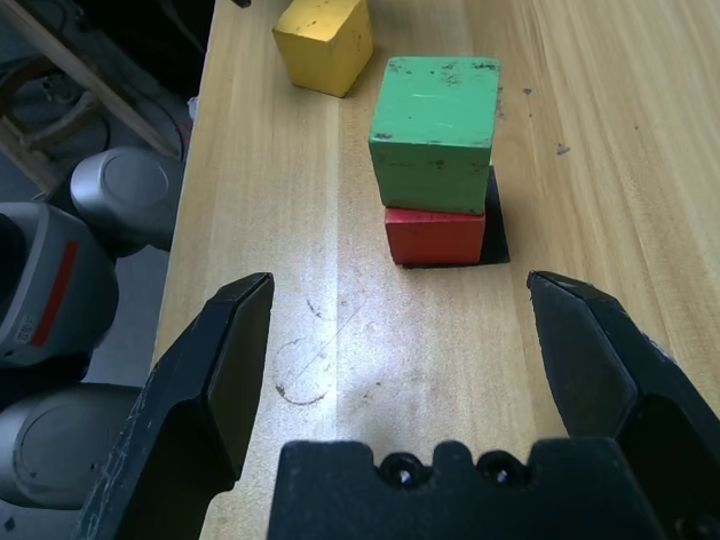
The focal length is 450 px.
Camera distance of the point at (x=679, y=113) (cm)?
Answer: 22.7 cm
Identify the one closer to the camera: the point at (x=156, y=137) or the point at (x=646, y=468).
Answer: The point at (x=646, y=468)
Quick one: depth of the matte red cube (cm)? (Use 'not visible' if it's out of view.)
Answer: 18.8 cm
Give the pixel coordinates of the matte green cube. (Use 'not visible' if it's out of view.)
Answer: (x=435, y=127)
